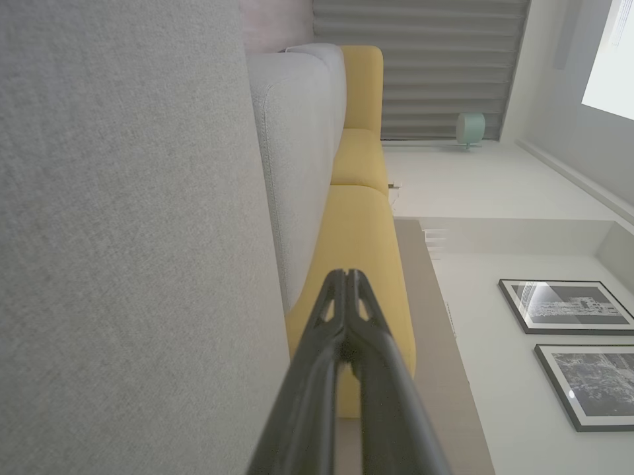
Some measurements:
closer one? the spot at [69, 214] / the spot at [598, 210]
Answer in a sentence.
Checking the spot at [69, 214] against the spot at [598, 210], the one with less depth is the spot at [69, 214].
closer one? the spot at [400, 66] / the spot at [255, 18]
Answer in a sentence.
Checking the spot at [400, 66] against the spot at [255, 18], the one with less depth is the spot at [255, 18].
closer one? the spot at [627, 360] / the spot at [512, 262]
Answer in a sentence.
Checking the spot at [627, 360] against the spot at [512, 262], the one with less depth is the spot at [627, 360].
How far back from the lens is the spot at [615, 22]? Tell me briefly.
The depth at the spot at [615, 22] is 220 centimetres.
